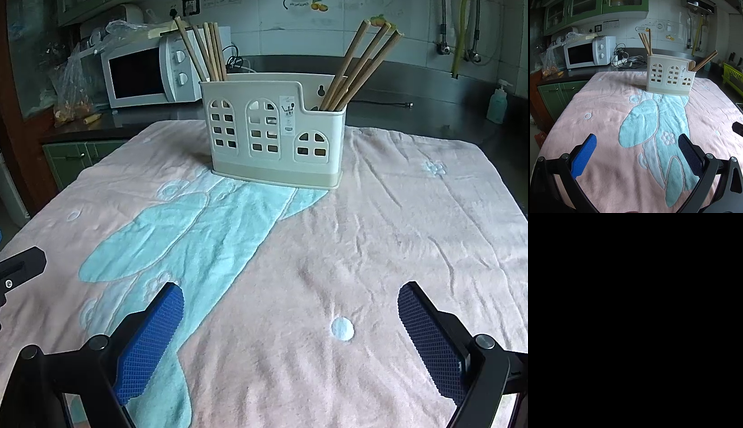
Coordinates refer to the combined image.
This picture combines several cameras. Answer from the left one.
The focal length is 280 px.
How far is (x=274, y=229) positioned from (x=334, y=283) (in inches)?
3.87

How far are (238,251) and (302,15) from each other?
997 millimetres

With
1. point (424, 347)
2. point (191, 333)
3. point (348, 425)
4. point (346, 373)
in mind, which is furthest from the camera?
point (191, 333)

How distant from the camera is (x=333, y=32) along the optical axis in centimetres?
87.0

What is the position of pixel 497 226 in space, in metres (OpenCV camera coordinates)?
(0.302, 0.020, 0.268)

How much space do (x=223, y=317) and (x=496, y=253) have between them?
0.304 meters

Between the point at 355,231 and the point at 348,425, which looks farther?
the point at 355,231

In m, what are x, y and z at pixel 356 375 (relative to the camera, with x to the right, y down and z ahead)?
(0.065, 0.119, 0.172)

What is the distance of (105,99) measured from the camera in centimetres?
103.3

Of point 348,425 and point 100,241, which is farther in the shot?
point 100,241

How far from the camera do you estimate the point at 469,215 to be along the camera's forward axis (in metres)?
0.294

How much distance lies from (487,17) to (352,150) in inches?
36.26

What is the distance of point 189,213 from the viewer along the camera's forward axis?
1.131 ft

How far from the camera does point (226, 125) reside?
0.364 meters

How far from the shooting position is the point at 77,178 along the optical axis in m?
0.464

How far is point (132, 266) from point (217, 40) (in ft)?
1.105

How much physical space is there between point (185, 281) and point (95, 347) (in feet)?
0.644

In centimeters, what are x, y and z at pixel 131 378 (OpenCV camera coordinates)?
(-4.0, 4.9, 6.6)

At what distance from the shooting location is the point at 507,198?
1.043 feet

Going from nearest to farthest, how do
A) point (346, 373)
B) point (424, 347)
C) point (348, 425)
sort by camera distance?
1. point (424, 347)
2. point (348, 425)
3. point (346, 373)

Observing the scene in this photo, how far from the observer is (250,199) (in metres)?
0.360

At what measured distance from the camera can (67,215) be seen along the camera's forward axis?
36.6 centimetres

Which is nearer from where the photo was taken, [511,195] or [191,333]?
[191,333]
